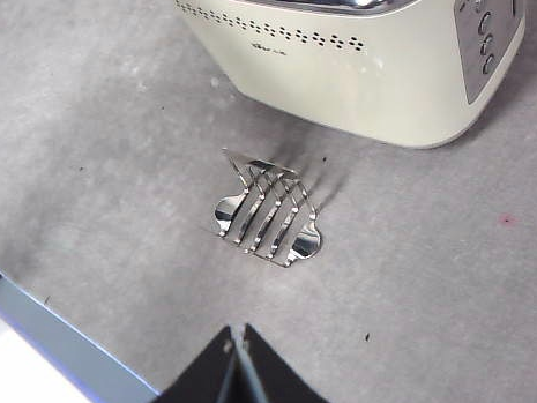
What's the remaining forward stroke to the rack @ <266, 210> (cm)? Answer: 35.0 cm
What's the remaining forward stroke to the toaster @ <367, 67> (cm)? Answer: 24.7 cm
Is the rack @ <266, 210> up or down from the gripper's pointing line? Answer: Down
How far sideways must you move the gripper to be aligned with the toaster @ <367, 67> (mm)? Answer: Right by 83 mm
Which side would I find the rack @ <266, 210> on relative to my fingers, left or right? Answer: Right
